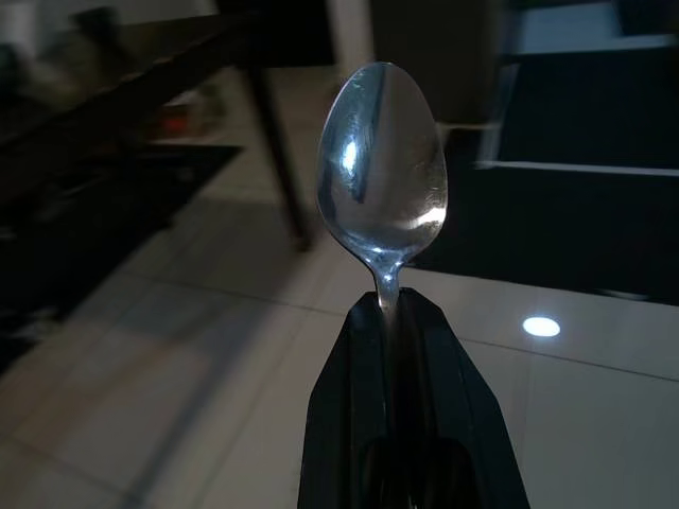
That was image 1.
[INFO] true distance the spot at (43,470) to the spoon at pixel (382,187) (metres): 1.117
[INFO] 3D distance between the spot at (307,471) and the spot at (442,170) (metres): 0.092
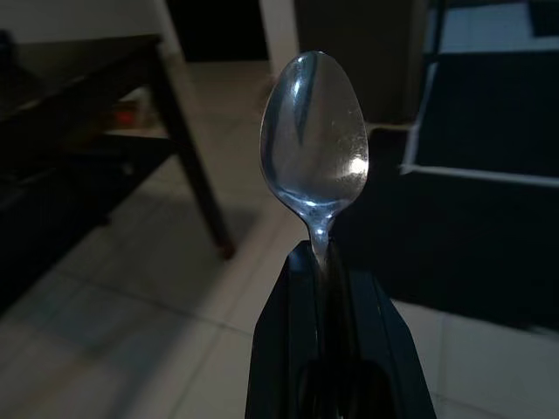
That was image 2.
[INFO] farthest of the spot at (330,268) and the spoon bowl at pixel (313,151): spoon bowl at pixel (313,151)
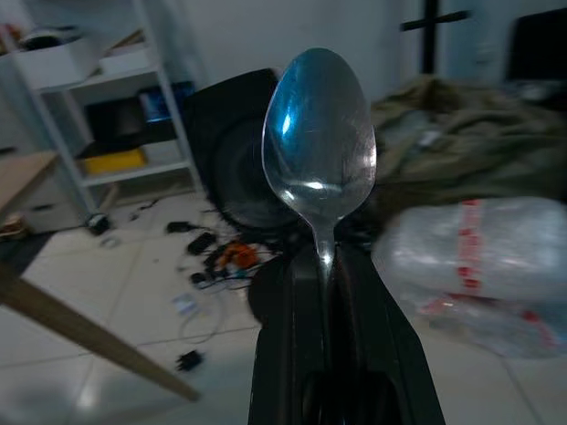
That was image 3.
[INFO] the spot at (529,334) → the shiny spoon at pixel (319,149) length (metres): 0.994
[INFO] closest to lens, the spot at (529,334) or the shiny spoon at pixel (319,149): shiny spoon at pixel (319,149)
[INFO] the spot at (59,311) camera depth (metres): 0.588
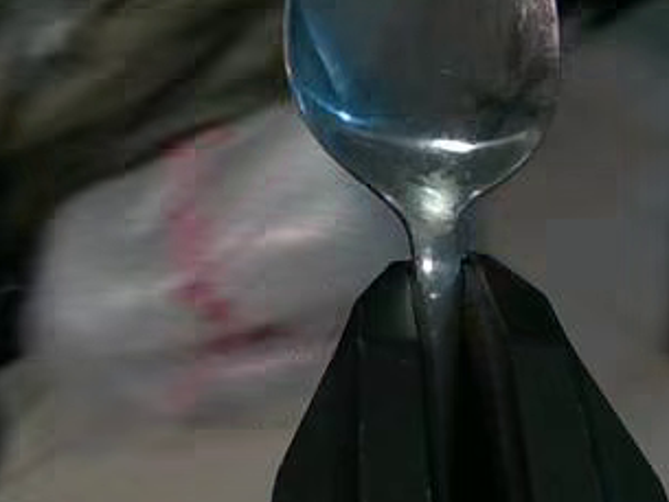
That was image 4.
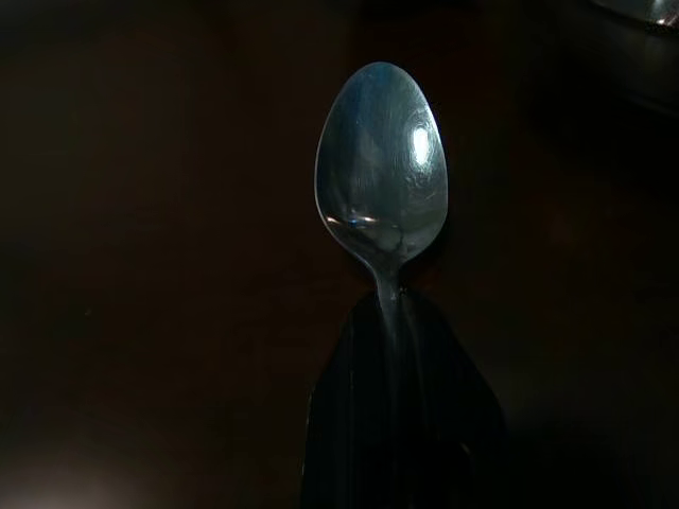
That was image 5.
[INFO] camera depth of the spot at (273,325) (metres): 0.121
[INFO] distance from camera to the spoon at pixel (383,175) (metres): 0.116
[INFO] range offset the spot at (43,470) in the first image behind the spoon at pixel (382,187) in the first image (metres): 0.786
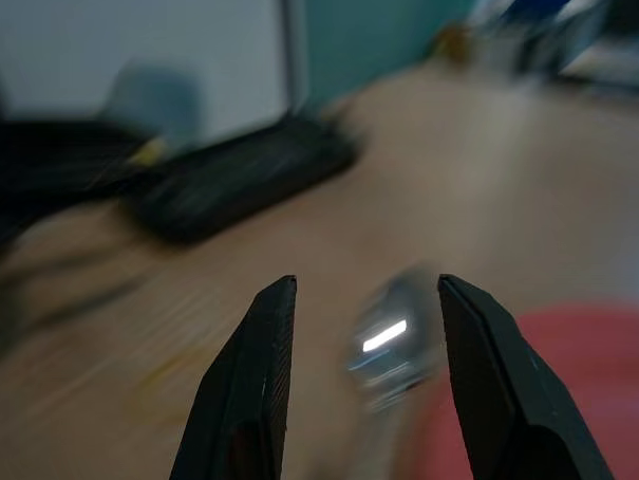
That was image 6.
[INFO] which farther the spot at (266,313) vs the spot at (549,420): spot at (266,313)
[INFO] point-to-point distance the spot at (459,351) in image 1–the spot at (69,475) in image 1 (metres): 1.086
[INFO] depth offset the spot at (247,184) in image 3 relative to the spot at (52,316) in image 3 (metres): 0.303
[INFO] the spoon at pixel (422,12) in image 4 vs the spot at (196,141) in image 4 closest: spoon at pixel (422,12) in image 4
